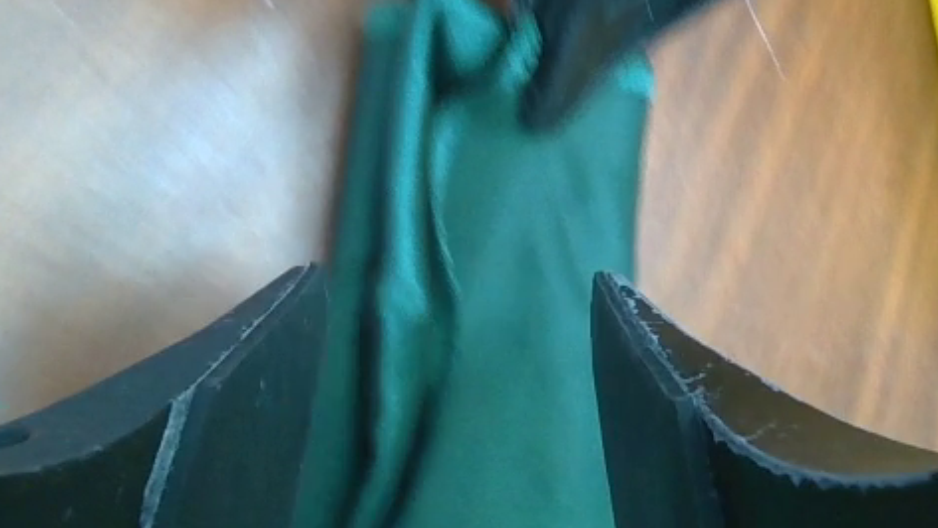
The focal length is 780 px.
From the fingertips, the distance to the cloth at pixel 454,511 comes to 0.062 meters.
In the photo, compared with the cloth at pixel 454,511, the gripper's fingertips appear higher.
